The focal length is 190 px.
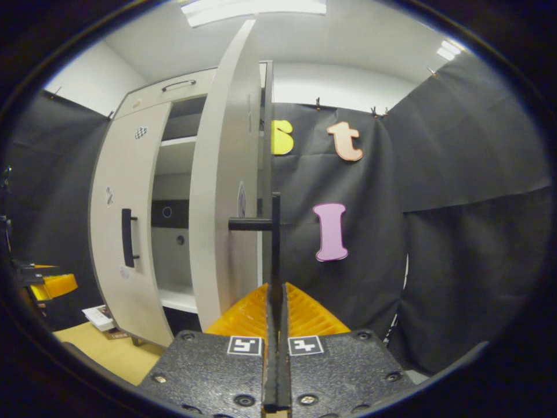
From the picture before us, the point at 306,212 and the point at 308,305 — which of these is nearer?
the point at 308,305

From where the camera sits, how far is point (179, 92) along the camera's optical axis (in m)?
0.146

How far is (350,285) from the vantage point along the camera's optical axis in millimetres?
342

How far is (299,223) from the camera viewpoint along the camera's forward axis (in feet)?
1.197

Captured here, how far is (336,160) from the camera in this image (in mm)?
376

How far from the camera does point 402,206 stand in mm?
340

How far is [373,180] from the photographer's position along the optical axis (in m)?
0.363

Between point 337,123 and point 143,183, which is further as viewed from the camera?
point 337,123

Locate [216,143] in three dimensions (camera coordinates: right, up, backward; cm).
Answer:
(-3.7, 4.5, -10.1)

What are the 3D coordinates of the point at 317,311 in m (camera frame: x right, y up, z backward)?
(0.023, -0.067, -0.091)

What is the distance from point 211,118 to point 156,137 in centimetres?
8.1

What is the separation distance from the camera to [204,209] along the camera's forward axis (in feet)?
0.320

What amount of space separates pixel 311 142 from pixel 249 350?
1.356ft

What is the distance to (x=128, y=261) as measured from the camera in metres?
0.114

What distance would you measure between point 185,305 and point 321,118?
19.09 inches

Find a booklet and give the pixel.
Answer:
(99, 316)

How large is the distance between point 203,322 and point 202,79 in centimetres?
25.9

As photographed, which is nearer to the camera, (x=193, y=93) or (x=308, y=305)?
(x=308, y=305)
